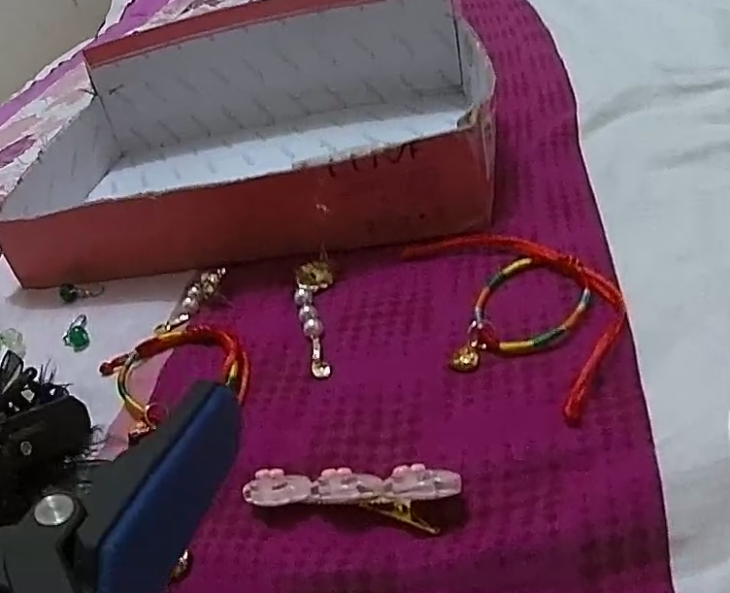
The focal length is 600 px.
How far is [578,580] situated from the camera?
0.425ft

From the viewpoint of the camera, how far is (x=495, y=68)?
1.259 feet

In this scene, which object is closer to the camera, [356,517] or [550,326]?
[356,517]

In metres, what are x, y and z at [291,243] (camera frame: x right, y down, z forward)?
(-0.033, -0.023, 0.268)

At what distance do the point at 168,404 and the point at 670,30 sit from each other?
0.413 m

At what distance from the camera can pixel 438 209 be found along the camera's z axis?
25.1 centimetres

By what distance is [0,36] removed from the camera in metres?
1.689

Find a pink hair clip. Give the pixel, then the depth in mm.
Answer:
(349, 488), 165 mm

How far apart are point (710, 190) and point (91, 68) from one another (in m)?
0.405

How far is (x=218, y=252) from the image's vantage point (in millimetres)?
276

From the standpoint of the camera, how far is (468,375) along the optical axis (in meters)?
0.193

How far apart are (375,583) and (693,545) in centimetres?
8.2

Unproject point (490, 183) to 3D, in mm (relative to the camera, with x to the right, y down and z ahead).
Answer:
(57, -51, 262)

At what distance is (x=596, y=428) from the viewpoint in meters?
0.161

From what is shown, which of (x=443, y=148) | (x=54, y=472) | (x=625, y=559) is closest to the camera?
(x=625, y=559)

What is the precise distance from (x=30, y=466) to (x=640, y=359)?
21.0 centimetres

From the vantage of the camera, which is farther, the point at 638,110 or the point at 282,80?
the point at 282,80

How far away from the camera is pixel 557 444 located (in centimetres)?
16.1
